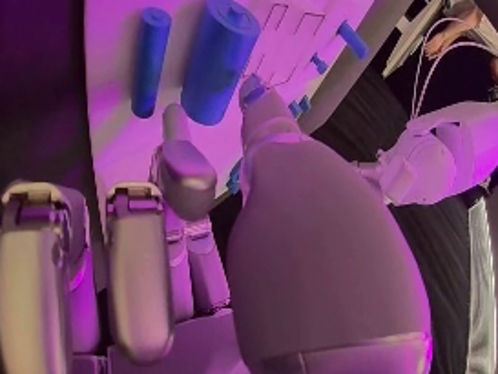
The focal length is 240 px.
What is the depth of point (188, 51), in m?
0.142
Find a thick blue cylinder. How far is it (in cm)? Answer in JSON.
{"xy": [216, 61], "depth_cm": 12.4}
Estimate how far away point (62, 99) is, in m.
0.104
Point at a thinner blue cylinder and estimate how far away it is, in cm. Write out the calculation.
Location: (150, 61)
Edges: (140, 115), (157, 9)
Size in pixels = sqrt((157 - 140)**2 + (115 - 9)**2) = 107 px
Real size ~ 4.8 cm
Distance from the camera = focal length * real size / size in pixels = 240 * 4.8 / 107 = 10.8 cm
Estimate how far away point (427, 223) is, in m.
1.571
